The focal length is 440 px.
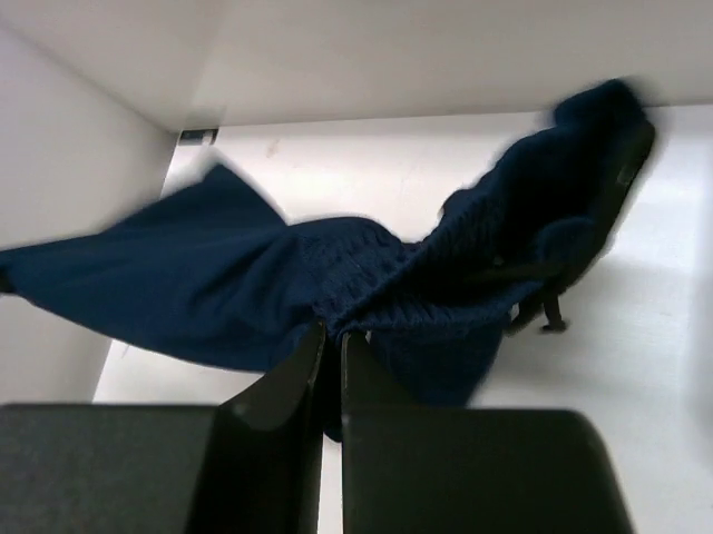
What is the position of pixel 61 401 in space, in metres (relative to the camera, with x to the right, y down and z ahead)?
(-0.569, 0.246, 0.832)

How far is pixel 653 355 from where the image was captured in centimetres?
42.9

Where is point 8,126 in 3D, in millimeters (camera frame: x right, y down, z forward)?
(-563, -239, 697)

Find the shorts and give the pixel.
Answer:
(223, 289)

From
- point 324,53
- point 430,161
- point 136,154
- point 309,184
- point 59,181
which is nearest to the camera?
point 324,53

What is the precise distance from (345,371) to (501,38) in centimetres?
46.0

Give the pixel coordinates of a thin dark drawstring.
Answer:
[536,312]

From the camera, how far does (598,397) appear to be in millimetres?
442

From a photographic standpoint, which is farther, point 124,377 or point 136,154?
point 136,154

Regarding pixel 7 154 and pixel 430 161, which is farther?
pixel 7 154

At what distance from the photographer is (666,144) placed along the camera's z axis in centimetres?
47.1

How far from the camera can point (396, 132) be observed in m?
0.641

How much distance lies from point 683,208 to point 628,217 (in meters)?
0.049

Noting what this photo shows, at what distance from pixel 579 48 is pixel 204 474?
1.701 feet

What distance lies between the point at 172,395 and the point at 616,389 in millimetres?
643

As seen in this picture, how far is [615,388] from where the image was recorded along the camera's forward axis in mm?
437

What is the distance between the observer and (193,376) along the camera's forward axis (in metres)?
0.709

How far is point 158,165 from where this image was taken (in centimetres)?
93.9

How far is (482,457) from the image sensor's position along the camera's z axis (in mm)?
31
